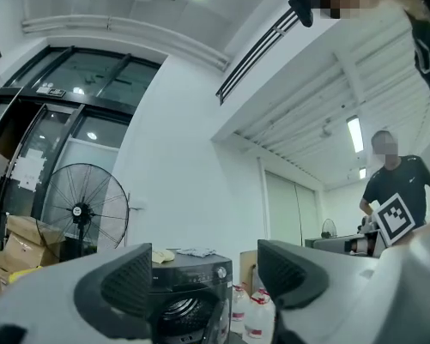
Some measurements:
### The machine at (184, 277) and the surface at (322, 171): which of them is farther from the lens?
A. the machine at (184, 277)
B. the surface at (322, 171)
B. the surface at (322, 171)

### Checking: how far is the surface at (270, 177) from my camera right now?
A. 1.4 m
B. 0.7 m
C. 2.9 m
C. 2.9 m

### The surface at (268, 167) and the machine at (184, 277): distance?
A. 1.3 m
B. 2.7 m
B. 2.7 m

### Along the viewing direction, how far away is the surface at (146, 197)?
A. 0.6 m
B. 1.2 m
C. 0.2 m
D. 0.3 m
B. 1.2 m

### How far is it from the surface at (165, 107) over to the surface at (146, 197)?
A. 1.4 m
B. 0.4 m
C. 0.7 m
A. 1.4 m

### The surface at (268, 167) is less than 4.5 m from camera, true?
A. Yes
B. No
A. Yes

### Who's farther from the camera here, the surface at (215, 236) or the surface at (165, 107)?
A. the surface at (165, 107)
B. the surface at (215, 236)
A. the surface at (165, 107)

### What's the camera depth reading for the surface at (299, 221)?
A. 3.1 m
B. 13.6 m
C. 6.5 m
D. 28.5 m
A. 3.1 m

